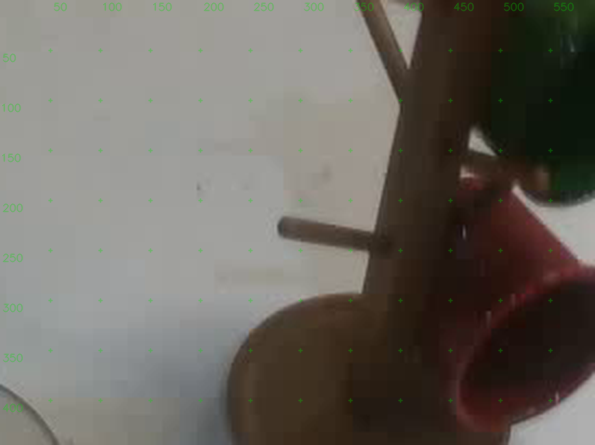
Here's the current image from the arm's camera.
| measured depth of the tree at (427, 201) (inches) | 21.8 |
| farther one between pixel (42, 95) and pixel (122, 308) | pixel (42, 95) |
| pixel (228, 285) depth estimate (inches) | 29.3 |
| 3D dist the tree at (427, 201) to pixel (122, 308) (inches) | 9.2 |
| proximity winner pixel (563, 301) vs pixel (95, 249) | pixel (563, 301) |
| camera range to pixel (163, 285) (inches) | 29.1 |
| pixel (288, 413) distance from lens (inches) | 26.1 |
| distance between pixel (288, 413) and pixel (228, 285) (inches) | 4.2 |
